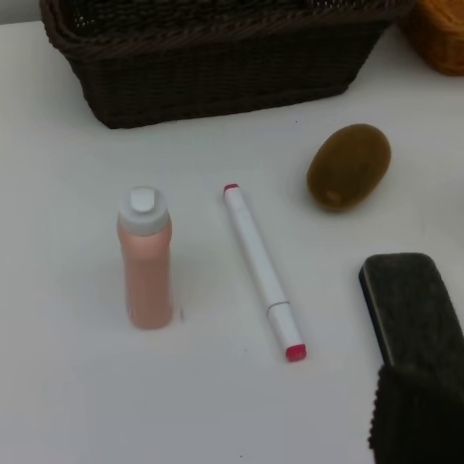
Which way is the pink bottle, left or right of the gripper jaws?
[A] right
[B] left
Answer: B
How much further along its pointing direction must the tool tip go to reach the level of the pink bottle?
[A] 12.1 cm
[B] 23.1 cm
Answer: B
